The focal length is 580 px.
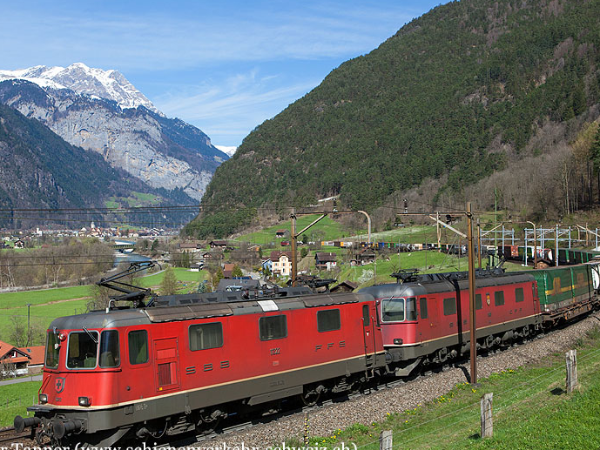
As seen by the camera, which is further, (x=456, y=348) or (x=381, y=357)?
(x=456, y=348)

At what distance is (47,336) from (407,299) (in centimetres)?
1453

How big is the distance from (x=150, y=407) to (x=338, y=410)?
22.0 ft

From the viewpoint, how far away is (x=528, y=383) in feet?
75.7

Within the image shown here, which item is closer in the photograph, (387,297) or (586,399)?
(586,399)

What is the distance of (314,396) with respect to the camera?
21.2 m

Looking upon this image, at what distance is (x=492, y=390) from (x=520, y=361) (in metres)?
5.87

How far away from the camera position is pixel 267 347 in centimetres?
1872

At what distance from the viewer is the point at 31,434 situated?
17.0 m

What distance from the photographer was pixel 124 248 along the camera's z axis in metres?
55.0

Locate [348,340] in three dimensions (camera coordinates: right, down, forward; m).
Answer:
(1.84, 4.40, 22.00)

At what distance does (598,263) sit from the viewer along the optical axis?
49.0 m

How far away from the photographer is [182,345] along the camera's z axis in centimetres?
1622

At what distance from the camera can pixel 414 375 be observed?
25.9 m

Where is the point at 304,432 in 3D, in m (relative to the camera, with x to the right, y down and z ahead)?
(0.12, 6.08, 16.97)

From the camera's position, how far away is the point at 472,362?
2374cm

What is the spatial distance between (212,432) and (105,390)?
13.4 ft

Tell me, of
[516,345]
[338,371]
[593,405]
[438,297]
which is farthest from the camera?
[516,345]

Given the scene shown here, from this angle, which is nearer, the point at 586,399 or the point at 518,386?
the point at 586,399

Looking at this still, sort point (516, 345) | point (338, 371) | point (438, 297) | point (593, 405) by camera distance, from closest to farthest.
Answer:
point (593, 405), point (338, 371), point (438, 297), point (516, 345)

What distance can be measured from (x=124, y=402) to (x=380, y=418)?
28.2 ft

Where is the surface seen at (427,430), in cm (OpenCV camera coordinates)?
(388, 629, 1781)

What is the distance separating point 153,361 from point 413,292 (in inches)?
503
